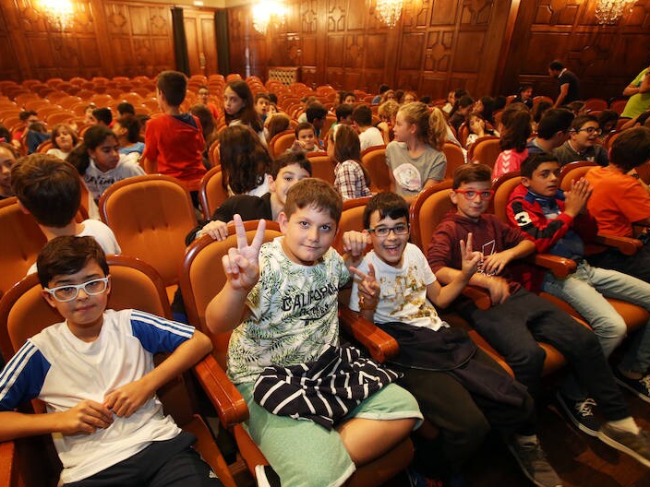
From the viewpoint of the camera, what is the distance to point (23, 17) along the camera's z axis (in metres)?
11.1

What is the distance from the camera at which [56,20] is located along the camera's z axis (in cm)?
1166

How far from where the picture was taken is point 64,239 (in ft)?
3.71

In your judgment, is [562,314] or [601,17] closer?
[562,314]

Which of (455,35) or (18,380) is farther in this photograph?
(455,35)

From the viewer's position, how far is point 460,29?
9160 millimetres

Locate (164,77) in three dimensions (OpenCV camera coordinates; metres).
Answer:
(-1.39, -1.42, 3.10)

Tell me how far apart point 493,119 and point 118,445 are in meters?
6.56

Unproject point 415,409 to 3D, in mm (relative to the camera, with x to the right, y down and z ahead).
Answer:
(323, 602, 1317)

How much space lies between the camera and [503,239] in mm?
2098

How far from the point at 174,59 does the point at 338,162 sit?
1472 centimetres

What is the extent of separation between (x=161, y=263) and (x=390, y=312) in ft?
4.72

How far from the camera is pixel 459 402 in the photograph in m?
1.42

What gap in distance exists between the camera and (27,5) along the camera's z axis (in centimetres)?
1103

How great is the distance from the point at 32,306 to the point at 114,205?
982 mm

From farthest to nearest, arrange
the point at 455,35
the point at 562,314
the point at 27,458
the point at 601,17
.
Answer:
the point at 455,35
the point at 601,17
the point at 562,314
the point at 27,458

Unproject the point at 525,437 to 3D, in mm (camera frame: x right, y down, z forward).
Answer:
(914, 895, 1709)

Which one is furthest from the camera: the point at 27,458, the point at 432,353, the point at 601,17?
the point at 601,17

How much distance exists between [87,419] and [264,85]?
13536 millimetres

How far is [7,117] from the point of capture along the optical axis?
5.70 meters

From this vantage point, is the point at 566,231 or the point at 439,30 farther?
the point at 439,30

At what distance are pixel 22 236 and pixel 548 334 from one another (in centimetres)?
272

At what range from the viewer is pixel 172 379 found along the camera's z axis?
1.28 meters
